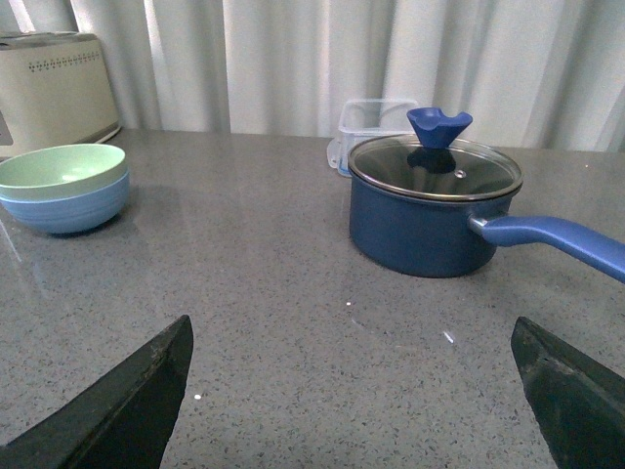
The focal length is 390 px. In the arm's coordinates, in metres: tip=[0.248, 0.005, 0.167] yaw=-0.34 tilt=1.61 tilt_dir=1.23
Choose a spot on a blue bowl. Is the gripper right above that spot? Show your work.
Blue bowl: pixel (76, 214)
Where the gripper would land: below the image
Gap right in the image ≈ -0.263 m
Gap up in the image ≈ 0.299 m
Image right, in the arm's axes = (cos(yaw), sin(yaw)) = (cos(-0.34), sin(-0.34)) = (0.943, -0.333)
Image up, in the arm's axes = (-sin(yaw), cos(yaw)) = (0.333, 0.943)
Move = gap right × image right + gap up × image up = -0.263 × (0.943, -0.333) + 0.299 × (0.333, 0.943) = (-0.148, 0.370) m
New position = tip + move = (0.248, 0.005) + (-0.148, 0.370) = (0.100, 0.375) m
Distance to move = √((-0.148)² + 0.370²) = 0.399 m
Lined up (within 0.02 m)? 0.399 ≥ 0.02, so no
